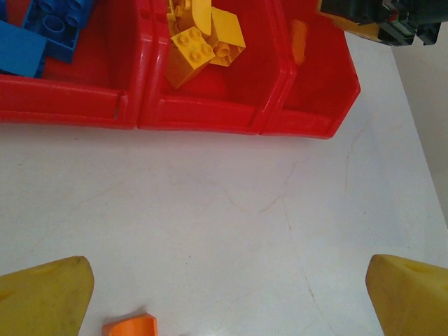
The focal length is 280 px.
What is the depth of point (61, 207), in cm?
18.9
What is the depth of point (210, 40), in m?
0.248
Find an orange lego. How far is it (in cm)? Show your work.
Pixel: (131, 326)
Edges: (105, 324), (156, 324)
Span in pixels = 156 − 105 = 51 px
True span ≈ 3.5 cm
Distance from the camera = focal length × true span / span in pixels = 280 × 3.5 / 51 = 19.2 cm
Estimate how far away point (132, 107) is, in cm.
19.0
